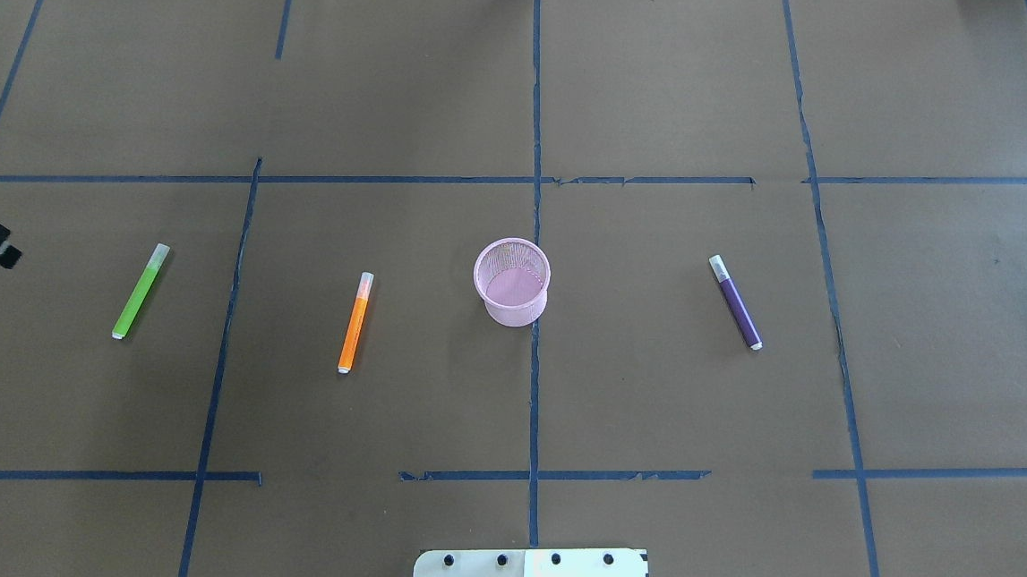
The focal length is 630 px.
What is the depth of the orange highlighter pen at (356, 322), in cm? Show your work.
True size ~ 13.6 cm
Edges: (342, 373), (369, 272)
Apparent size = sqrt((369 - 342)**2 + (373 - 272)**2) = 105 px
Distance = focal length * true size / apparent size = 630 * 13.6 / 105 = 81.6 cm
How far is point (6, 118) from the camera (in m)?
0.92
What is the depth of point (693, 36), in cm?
98.8
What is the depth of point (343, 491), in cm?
74.6
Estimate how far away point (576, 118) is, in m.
0.94
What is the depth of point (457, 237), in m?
0.86
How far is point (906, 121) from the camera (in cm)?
93.6
